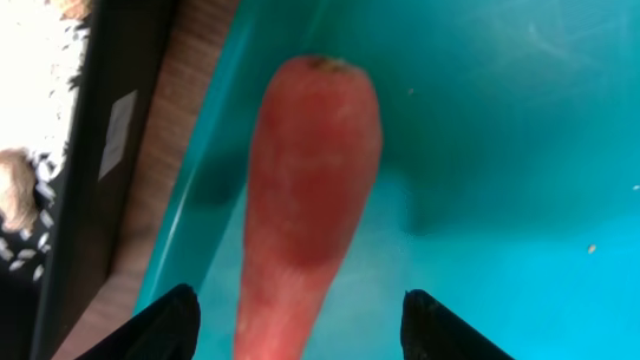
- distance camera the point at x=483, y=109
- 4.1 in.
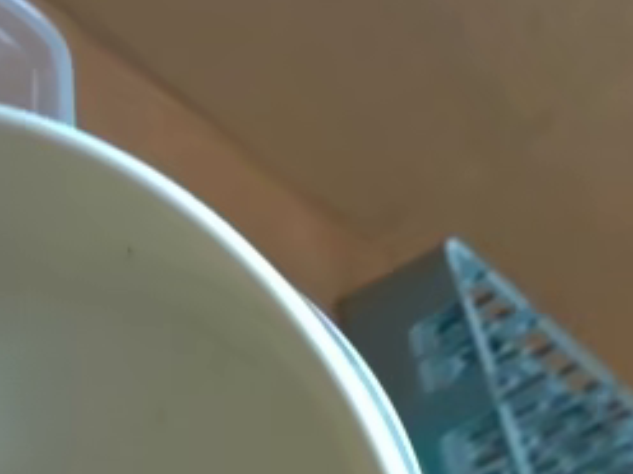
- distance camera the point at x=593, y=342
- 39.7 in.
